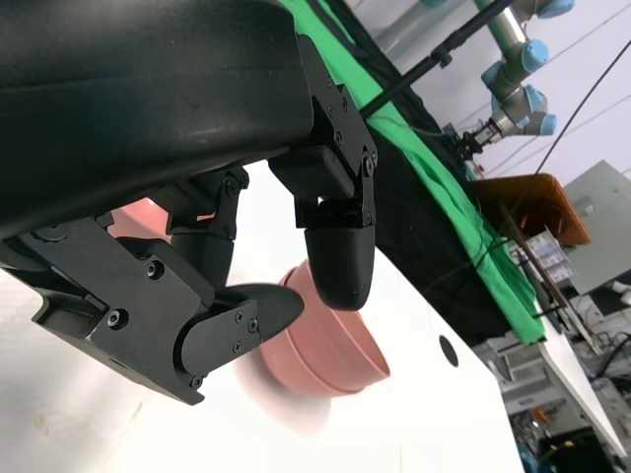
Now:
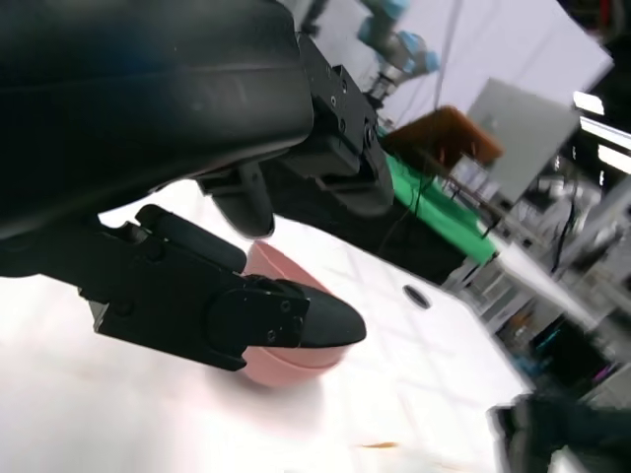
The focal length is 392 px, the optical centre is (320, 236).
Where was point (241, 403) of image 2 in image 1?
[257, 390]
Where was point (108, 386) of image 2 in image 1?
hidden
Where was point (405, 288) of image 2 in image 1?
[441, 337]
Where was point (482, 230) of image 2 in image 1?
[537, 309]
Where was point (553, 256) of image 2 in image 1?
[601, 364]
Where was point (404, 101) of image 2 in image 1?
[505, 154]
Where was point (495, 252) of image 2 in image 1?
[542, 337]
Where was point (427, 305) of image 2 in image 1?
[456, 363]
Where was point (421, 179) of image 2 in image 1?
[494, 237]
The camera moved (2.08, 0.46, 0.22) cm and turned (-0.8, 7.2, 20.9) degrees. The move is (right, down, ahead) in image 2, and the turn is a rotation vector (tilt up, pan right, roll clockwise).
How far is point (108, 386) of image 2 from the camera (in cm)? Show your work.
Match in image 1: hidden, so can't triangulate
Depth by eye ≈ 25.3 cm
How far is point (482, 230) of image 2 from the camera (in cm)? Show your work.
Match in image 1: (537, 309)
Lens distortion: small
With the camera's turn undone = (537, 309) rotated by (0.8, -7.2, -20.9) degrees = (487, 231)
Disparity in x = 487 − 482 = 5 px, too small to triangulate
Depth by eye ≈ 119.6 cm
